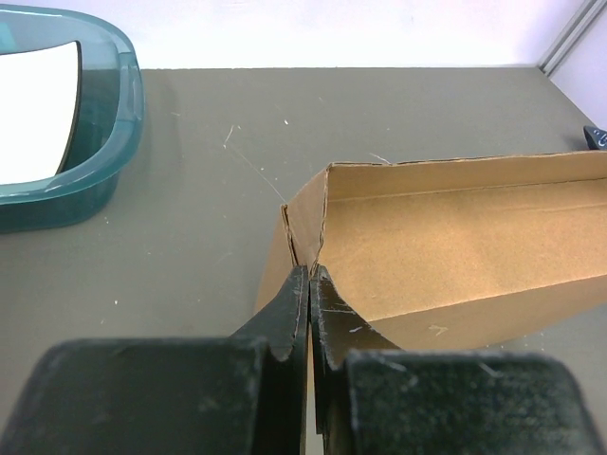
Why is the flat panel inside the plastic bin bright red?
It isn't red, it's white with a dark edge.
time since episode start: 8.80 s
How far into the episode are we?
8.80 s
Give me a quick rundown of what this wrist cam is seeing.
Two dark gripper fingers at the bottom are closed at or near the edge of an open tan cardboard box. A translucent teal bin with a white flat item in it sits at the upper left. Everything is on a scuffed grey surface with a pale wall behind.
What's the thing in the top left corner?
A translucent teal plastic bin
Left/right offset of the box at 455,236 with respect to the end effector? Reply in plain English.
The TCP must translate sideways to align with the box at 455,236, by 2.8 in right.
